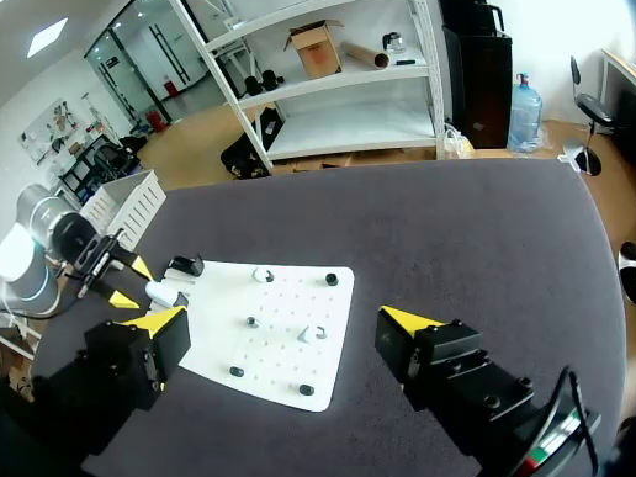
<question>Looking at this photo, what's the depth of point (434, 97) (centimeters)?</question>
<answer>~107.2 centimeters</answer>
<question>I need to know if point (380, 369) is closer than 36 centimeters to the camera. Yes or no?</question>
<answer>yes</answer>
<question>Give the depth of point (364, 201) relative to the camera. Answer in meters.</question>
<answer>~0.355 meters</answer>
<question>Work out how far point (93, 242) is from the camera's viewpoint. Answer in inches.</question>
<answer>~11.2 inches</answer>
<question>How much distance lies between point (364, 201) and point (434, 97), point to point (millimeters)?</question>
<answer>~1096 millimeters</answer>
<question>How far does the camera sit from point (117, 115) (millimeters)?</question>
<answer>~3252 millimeters</answer>
